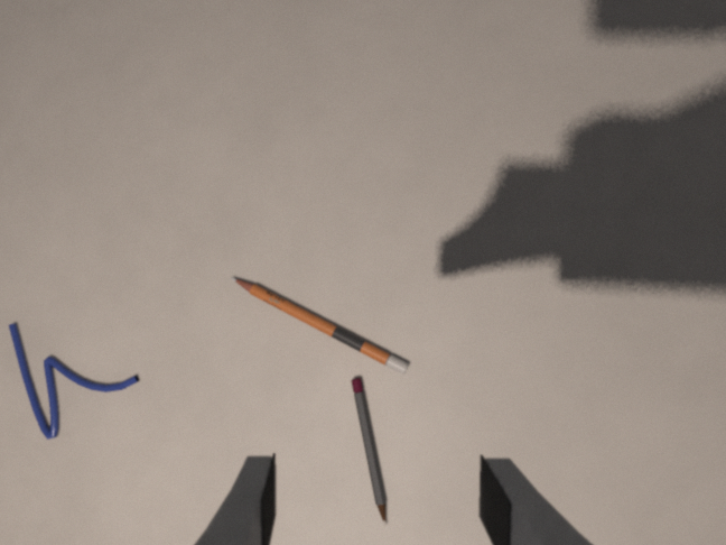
lateral delta fingertips to the pen seen at (325,326)
Tell me briefly.
1.8 cm to the left, approximately.
lateral delta fingertips to point (10,424)
Tell me briefly.
26.9 cm to the left, approximately.
lateral delta fingertips to point (438,404)
Tell me briefly.
5.7 cm to the right, approximately.
lateral delta fingertips to point (242,349)
Tell me briefly.
7.9 cm to the left, approximately.
How far would the fingers have to move in a straight line to touch the pencil seen at (369,446)? Tell me briefly.
My estimate: 22.6 cm.
